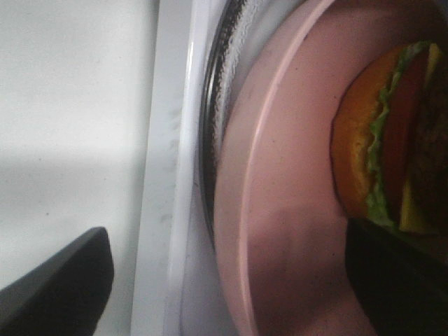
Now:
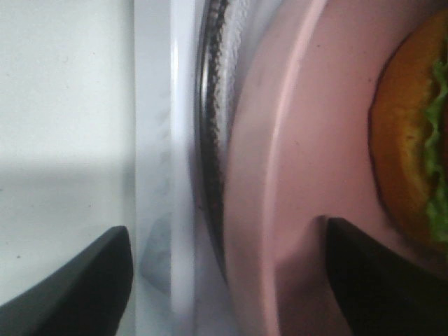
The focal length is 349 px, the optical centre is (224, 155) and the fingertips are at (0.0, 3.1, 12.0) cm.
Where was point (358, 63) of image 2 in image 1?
[324, 84]
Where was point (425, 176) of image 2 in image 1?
[366, 173]
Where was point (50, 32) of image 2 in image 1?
[88, 38]
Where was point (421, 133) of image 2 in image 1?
[366, 141]
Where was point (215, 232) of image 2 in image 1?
[207, 202]
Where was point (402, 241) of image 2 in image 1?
[349, 225]
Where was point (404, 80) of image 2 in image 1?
[359, 101]
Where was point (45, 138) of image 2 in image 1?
[76, 125]
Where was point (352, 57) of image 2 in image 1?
[322, 78]
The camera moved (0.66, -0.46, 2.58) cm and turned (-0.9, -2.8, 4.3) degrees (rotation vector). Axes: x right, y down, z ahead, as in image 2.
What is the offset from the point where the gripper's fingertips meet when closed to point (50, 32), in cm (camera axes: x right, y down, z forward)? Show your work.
Match in image 1: (88, 38)
Lens distortion: small
Without the rotation = (88, 38) rotated by (0.9, 2.8, -4.3) degrees = (98, 44)
Disparity in x = 98 − 50 = 48 px
Pixels from centre = 98 − 224 = -126 px
Depth = (focal length × move right − pixels from centre × move ahead) ÷ disparity = (349 × 0.66 − (-126) × 2.58) ÷ 48 = (230.34 − (-325.08)) ÷ 48 = 555.42 ÷ 48 = 11.6 cm
Right of the camera = (x − centre x) × depth ÷ focal length = (50 − 224) × 11.6 ÷ 349 = -5.8 cm
Down from the camera = (y − centre y) × depth ÷ focal length = (32 − 155) × 11.6 ÷ 349 = -4.1 cm
From the fingertips = (right, down, depth) − fingertips = (-5.8, -4.1, 11.6) − (0.0, 3.1, 12.0) = (-5.8, -7.2, -0.4) cm
Would closing now pinch that exact spot? no
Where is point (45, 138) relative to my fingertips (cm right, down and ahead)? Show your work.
Match in image 1: (76, 125)
Lens distortion: small
Without the rotation = (76, 125) rotated by (0.9, 2.8, -4.3) degrees = (94, 130)
Disparity in x = 94 − 45 = 49 px
Pixels from centre = 94 − 224 = -130 px
Depth = (focal length × move right − pixels from centre × move ahead) ÷ disparity = (349 × 0.66 − (-130) × 2.58) ÷ 49 = (230.34 − (-335.4)) ÷ 49 = 565.74 ÷ 49 = 11.5 cm
Right of the camera = (x − centre x) × depth ÷ focal length = (45 − 224) × 11.5 ÷ 349 = -5.9 cm
Down from the camera = (y − centre y) × depth ÷ focal length = (138 − 155) × 11.5 ÷ 349 = -0.6 cm
From the fingertips = (right, down, depth) − fingertips = (-5.9, -0.6, 11.5) − (0.0, 3.1, 12.0) = (-5.9, -3.7, -0.5) cm
Would closing now pinch that exact spot? no
